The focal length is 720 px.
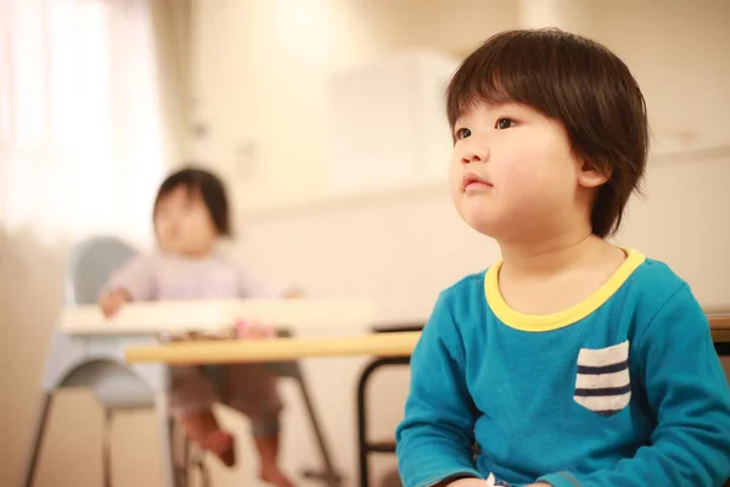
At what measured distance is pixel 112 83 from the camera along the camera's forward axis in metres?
1.50

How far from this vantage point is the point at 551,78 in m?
0.58

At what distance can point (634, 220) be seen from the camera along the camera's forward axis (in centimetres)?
87

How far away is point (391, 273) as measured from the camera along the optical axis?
3.93 ft

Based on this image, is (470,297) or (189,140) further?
(189,140)

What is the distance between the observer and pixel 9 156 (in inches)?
54.3

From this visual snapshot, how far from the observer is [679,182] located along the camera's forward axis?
847 millimetres

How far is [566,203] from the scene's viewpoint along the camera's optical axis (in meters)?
0.59

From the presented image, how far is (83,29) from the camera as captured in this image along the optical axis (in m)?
1.47

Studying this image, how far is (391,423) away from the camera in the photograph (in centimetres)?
131

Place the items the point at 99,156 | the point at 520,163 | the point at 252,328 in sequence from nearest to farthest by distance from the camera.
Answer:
1. the point at 520,163
2. the point at 252,328
3. the point at 99,156

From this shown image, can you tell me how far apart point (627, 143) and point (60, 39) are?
1237mm

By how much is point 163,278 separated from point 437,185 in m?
0.54

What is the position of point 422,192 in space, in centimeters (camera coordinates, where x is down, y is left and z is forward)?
(-8, -9, 112)

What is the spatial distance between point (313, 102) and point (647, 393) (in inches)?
46.2

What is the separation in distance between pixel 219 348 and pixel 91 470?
0.66m

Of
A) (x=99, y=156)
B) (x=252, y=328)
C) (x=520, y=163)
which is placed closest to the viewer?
(x=520, y=163)

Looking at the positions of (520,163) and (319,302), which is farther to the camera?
(319,302)

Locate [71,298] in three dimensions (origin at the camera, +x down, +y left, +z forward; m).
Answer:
(0.10, 0.55, 1.35)

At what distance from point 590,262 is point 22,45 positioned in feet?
4.06

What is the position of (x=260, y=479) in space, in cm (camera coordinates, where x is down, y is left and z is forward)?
(44, 19, 134)

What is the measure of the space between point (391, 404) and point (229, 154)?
0.67 m

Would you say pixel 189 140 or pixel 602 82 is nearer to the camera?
pixel 602 82
